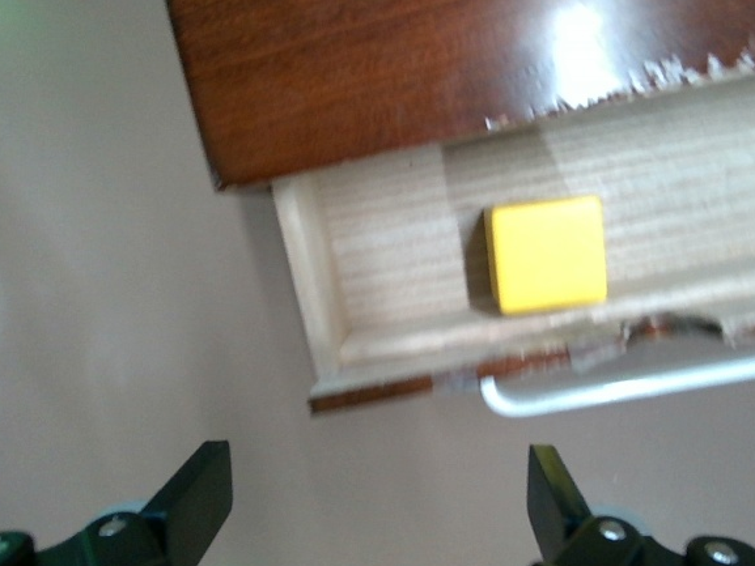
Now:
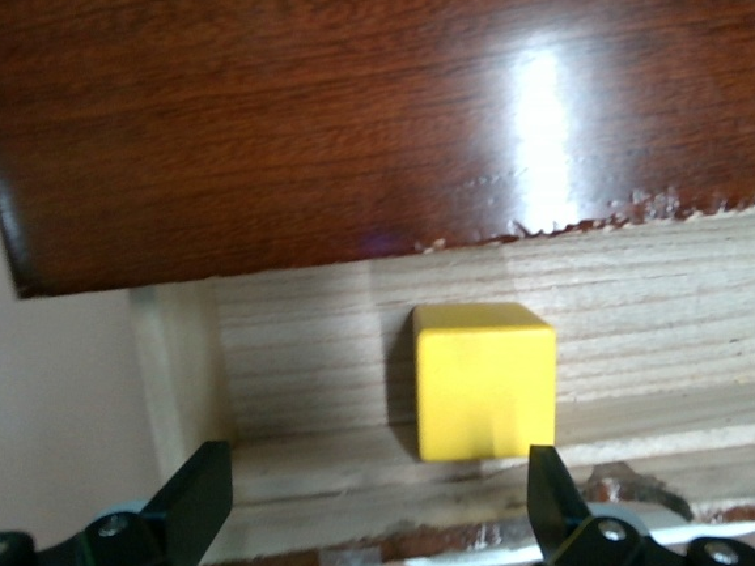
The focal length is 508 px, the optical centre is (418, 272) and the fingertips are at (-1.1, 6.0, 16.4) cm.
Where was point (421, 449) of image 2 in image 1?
[501, 304]
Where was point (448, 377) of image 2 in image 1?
[517, 245]
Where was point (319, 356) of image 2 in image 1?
[411, 255]
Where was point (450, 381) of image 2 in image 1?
[519, 248]
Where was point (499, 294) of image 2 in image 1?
[553, 190]
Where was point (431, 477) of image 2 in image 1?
[510, 329]
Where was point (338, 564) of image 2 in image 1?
[445, 384]
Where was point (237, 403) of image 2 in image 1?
[348, 299]
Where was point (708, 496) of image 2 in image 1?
[736, 312]
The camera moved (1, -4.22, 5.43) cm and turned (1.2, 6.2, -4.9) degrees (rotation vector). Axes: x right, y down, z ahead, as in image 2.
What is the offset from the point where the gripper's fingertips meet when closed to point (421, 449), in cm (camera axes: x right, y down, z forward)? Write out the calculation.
Same point in image 1: (501, 304)
Lens distortion: small
With the camera's turn undone = (501, 304) rotated by (-1.2, -6.2, 4.9) degrees = (442, 319)
Shift in y = 319 - 449 = -130 px
Pixels from centre = 319 - 272 = 47 px
Depth = (focal length · move down - pixels from centre · move ahead) / shift = (508 · (-4.22) - 47 · 5.43) / (-130) = (-2143.76 - 255.21) / (-130) = -2398.97 / (-130) = 18.5 cm
Right of the camera = (x - centre x) · depth / focal length = (421 - 418) · 18.5 / 508 = 0.1 cm
Down from the camera = (y - centre y) · depth / focal length = (449 - 272) · 18.5 / 508 = 6.4 cm
From the fingertips = (right, down, depth) - fingertips = (0.1, 6.4, 18.5) - (-1.1, 6.0, 16.4) = (1.2, 0.4, 2.1) cm
Would the fingertips close on that exact spot? no
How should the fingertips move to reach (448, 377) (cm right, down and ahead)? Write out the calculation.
Same point in image 1: (517, 245)
Lens distortion: small
With the camera's turn undone = (517, 245) rotated by (-1.2, -6.2, 4.9) degrees = (462, 262)
Shift in y = 262 - 377 = -115 px
Pixels from centre = 262 - 272 = -10 px
Depth = (focal length · move down - pixels from centre · move ahead) / shift = (508 · (-4.22) - (-10) · 5.43) / (-115) = (-2143.76 - (-54.3)) / (-115) = -2089.46 / (-115) = 18.2 cm
Right of the camera = (x - centre x) · depth / focal length = (448 - 418) · 18.2 / 508 = 1.1 cm
Down from the camera = (y - centre y) · depth / focal length = (377 - 272) · 18.2 / 508 = 3.8 cm
From the fingertips = (right, down, depth) - fingertips = (1.1, 3.8, 18.2) - (-1.1, 6.0, 16.4) = (2.2, -2.2, 1.8) cm
Would the fingertips close on that exact spot? no
